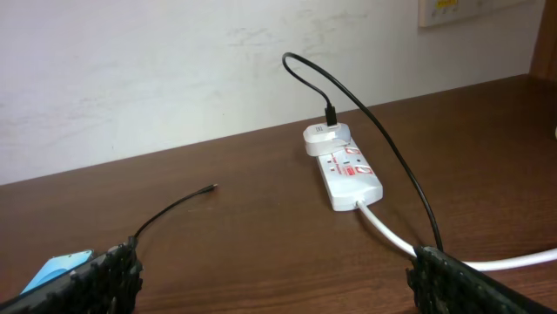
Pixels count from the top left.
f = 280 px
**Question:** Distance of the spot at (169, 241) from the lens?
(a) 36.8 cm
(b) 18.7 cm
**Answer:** (a)

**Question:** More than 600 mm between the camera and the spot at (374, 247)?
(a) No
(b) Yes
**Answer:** (a)

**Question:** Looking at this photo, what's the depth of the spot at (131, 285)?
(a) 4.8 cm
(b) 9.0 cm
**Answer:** (b)

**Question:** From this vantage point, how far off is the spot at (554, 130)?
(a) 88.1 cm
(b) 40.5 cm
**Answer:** (b)

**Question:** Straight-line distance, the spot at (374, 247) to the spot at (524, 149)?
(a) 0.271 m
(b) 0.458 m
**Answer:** (a)

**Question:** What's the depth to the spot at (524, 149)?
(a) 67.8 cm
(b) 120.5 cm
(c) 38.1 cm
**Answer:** (c)

